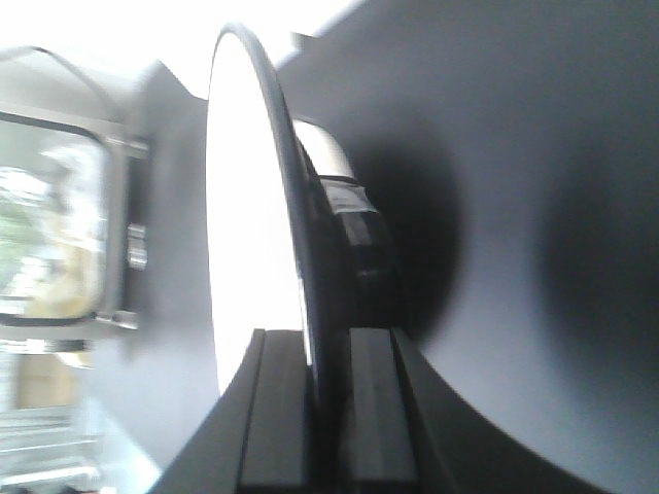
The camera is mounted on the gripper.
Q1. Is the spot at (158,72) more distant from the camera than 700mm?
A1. yes

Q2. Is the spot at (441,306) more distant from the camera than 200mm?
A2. yes

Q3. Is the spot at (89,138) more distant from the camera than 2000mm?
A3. no

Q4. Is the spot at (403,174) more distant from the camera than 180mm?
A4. yes

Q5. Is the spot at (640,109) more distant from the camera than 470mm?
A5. no

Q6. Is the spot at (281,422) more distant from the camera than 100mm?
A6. no

